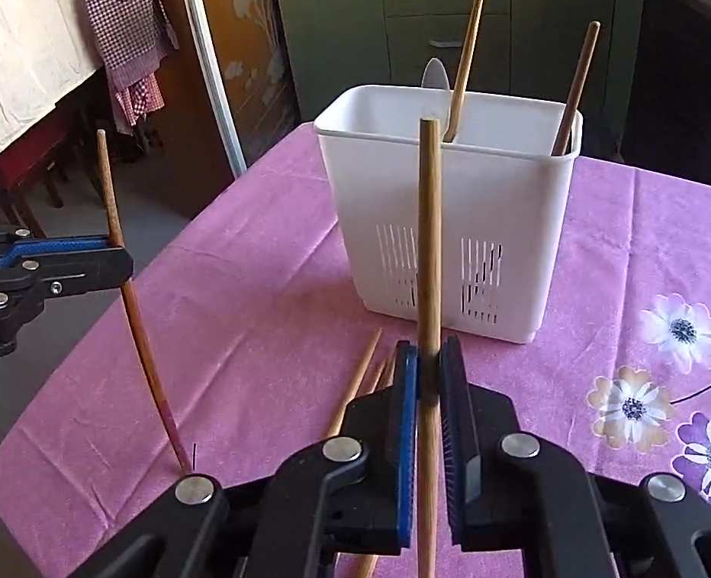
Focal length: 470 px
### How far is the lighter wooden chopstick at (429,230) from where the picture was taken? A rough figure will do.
12cm

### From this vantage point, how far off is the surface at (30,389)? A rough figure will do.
126cm

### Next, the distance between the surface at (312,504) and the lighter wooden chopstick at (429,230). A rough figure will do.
7cm

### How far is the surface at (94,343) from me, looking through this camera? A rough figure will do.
38cm

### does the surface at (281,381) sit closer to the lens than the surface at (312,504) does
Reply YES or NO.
NO

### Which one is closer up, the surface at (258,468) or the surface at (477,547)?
the surface at (477,547)

